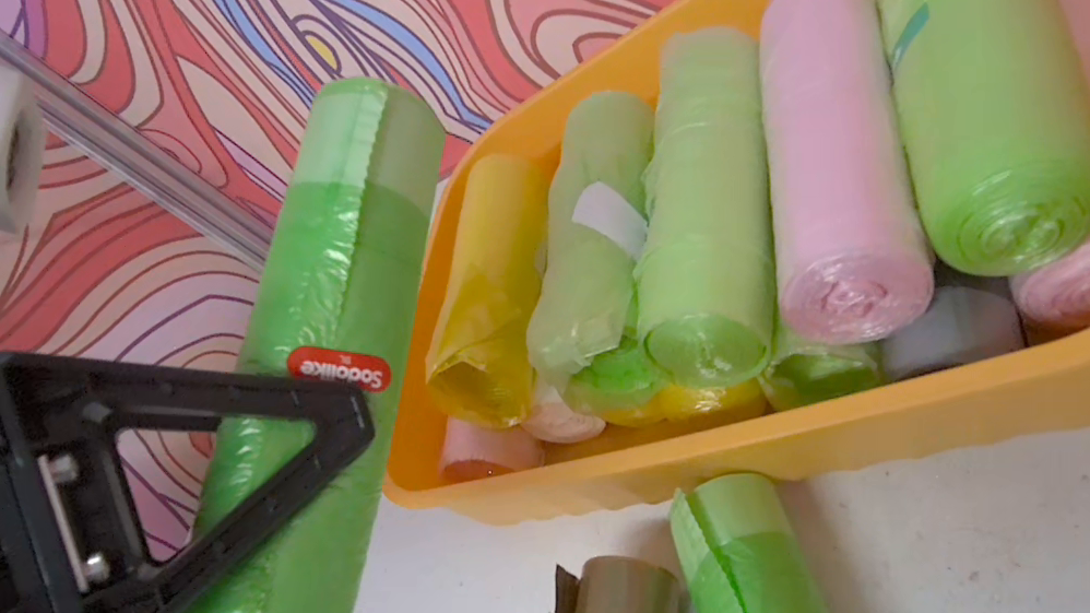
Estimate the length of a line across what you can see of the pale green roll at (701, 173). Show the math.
Real size ≈ 14.2 cm
Edges: (696, 32), (710, 387)
Size in pixels = √((710 − 696)² + (387 − 32)²) = 355 px
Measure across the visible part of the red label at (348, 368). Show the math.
Real size ≈ 2.6 cm
Edges: (290, 356), (390, 377)
Size in pixels = √((390 − 290)² + (377 − 356)²) = 102 px
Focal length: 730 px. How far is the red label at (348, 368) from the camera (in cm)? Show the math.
Depth = focal length × real size / size in pixels = 730 × 2.6 / 102 = 18.6 cm
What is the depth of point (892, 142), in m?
0.245
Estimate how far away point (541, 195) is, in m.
0.426
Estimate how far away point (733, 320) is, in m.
0.255
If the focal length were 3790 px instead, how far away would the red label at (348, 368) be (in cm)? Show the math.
Depth = focal length × real size / size in pixels = 3790 × 2.6 / 102 = 96.6 cm
